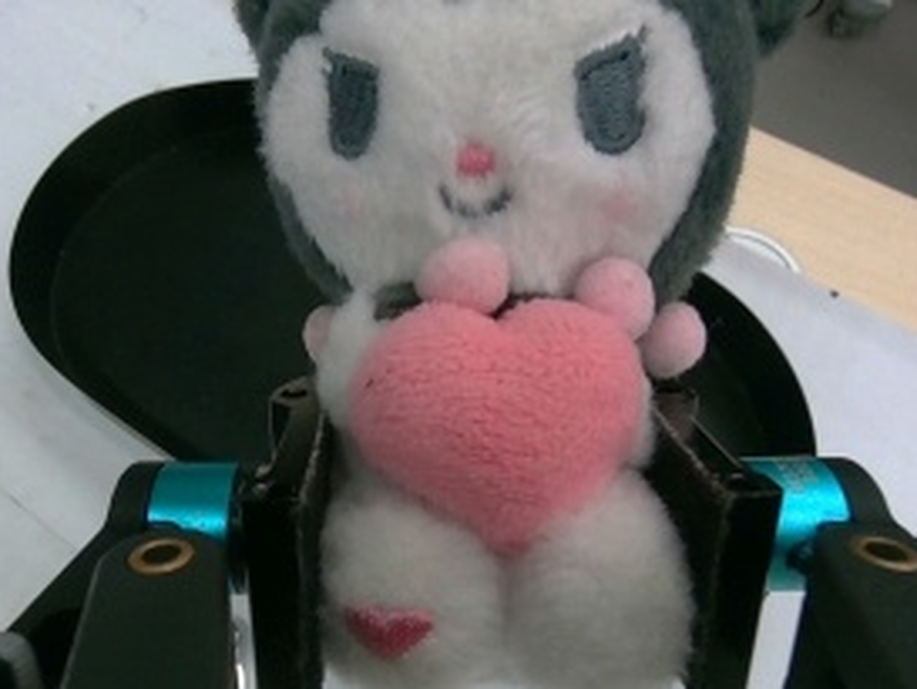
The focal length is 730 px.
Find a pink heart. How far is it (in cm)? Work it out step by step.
Pixel: (495, 401)
Edges: (394, 326), (610, 474)
Span in the image = √((610 − 394)² + (474 − 326)²) = 262 px
Real span ≈ 2.8 cm
Depth = focal length × real span ÷ span in the image = 730 × 2.8 ÷ 262 = 7.8 cm
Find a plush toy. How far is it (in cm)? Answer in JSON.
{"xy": [505, 136], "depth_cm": 7.7}
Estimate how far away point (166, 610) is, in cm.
6.1
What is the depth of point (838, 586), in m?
0.064
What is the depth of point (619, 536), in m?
0.077
